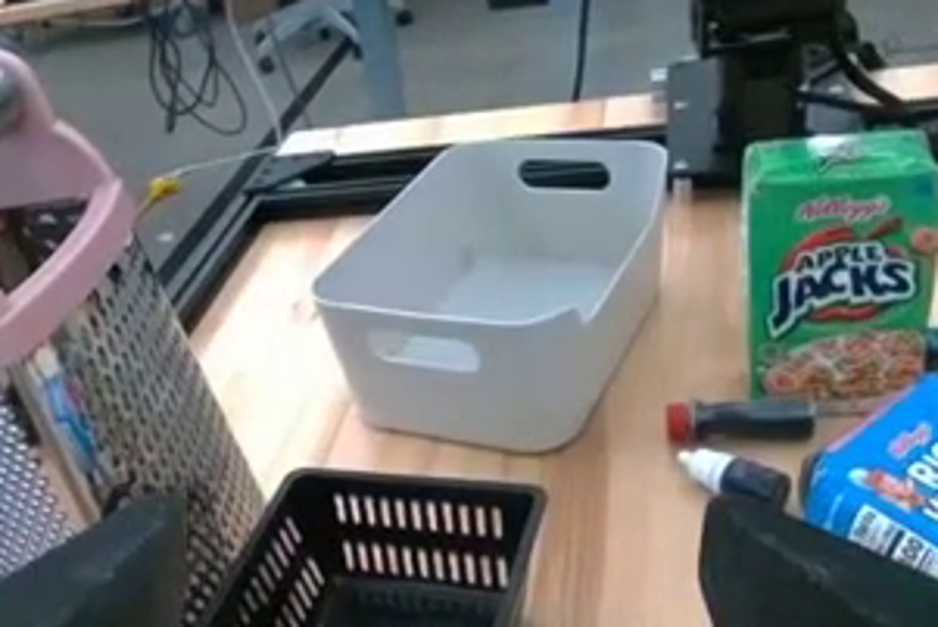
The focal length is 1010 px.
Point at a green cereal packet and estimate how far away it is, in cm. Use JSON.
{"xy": [846, 191], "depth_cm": 41.5}
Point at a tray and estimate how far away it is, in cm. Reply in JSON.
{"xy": [363, 616], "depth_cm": 42.9}
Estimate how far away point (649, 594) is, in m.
0.409
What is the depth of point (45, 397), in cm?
32.0
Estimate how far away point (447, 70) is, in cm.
342.8
